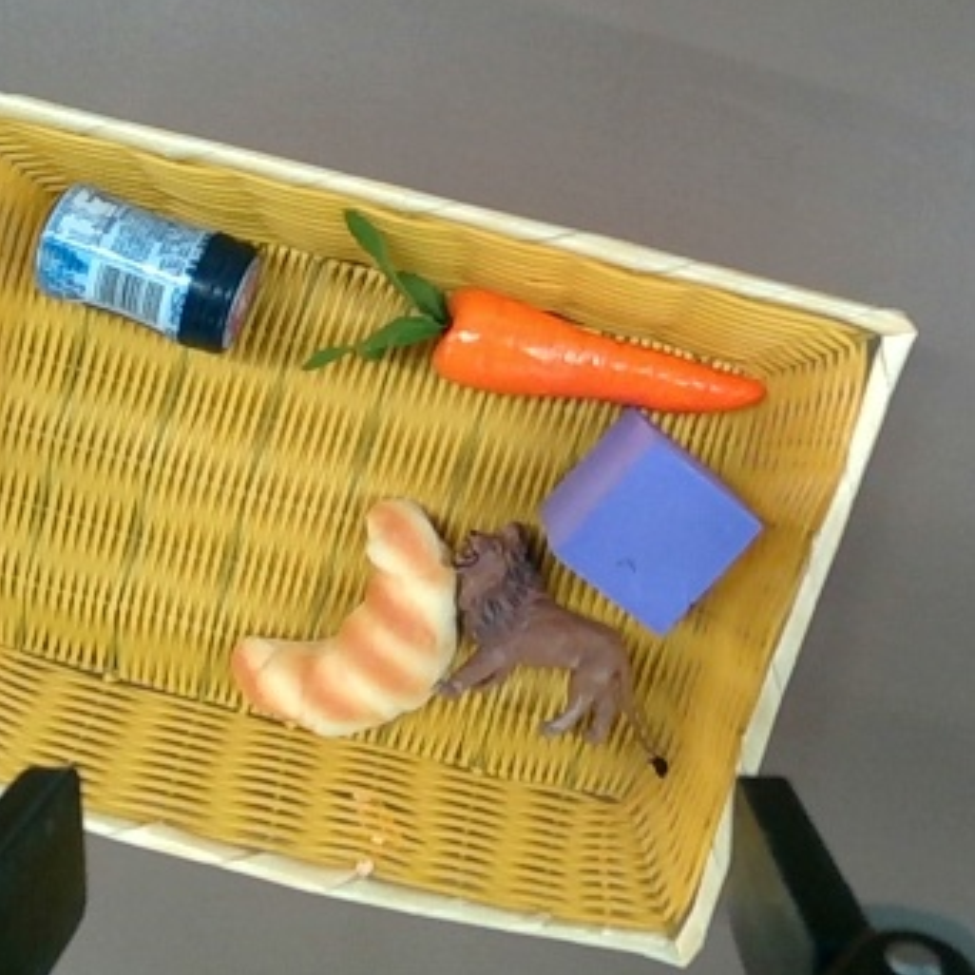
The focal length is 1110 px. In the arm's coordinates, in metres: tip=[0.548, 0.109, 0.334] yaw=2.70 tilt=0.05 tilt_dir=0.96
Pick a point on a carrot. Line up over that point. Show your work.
Carrot: pixel (500, 343)
Going straight down, the gripper lands at: (466, 410)
Error right in the picture ≈ 0.015 m
Error up in the picture ≈ 0.034 m
Picture right, in the arm's axes = (cos(yaw), sin(yaw)) = (cos(2.70), sin(2.70)) = (-0.904, 0.427)
Picture up, in the arm's axes = (-sin(yaw), cos(yaw)) = (-0.427, -0.904)
Move = error right · picture right + error up · picture up = 0.015 · (-0.904, 0.427) + 0.034 · (-0.427, -0.904) = (-0.028, -0.024) m
Goal = tip + move = (0.548, 0.109) + (-0.028, -0.024) = (0.520, 0.085) m
Distance to move = √((-0.028)² + (-0.024)²) = 0.037 m
Already lined up (within 0.02 m)? 0.037 ≥ 0.02, so no
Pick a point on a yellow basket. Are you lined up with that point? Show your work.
Yellow basket: pixel (95, 500)
Going straight down, the gripper lands at: (466, 410)
Error right in the picture ≈ -0.168 m
Error up in the picture ≈ -0.040 m
Picture right, in the arm's axes = (cos(yaw), sin(yaw)) = (cos(2.70), sin(2.70)) = (-0.904, 0.427)
Picture up, in the arm's axes = (-sin(yaw), cos(yaw)) = (-0.427, -0.904)
Move = error right · picture right + error up · picture up = -0.168 · (-0.904, 0.427) + (-0.040) · (-0.427, -0.904) = (0.169, -0.036) m
Goal = tip + move = (0.548, 0.109) + (0.169, -0.036) = (0.717, 0.073) m
Distance to move = √(0.169² + (-0.036)²) = 0.173 m
Lined up (within 0.02 m)? 0.173 ≥ 0.02, so no
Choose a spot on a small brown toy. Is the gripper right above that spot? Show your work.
Small brown toy: pixel (514, 620)
Going straight down, the gripper lands at: (466, 410)
Error right in the picture ≈ 0.020 m
Error up in the picture ≈ -0.087 m
Picture right, in the arm's axes = (cos(yaw), sin(yaw)) = (cos(2.70), sin(2.70)) = (-0.904, 0.427)
Picture up, in the arm's axes = (-sin(yaw), cos(yaw)) = (-0.427, -0.904)
Move = error right · picture right + error up · picture up = 0.020 · (-0.904, 0.427) + (-0.087) · (-0.427, -0.904) = (0.019, 0.087) m
Goal = tip + move = (0.548, 0.109) + (0.019, 0.087) = (0.567, 0.196) m
Distance to move = √(0.019² + 0.087²) = 0.089 m
Lined up (within 0.02 m)? 0.089 ≥ 0.02, so no
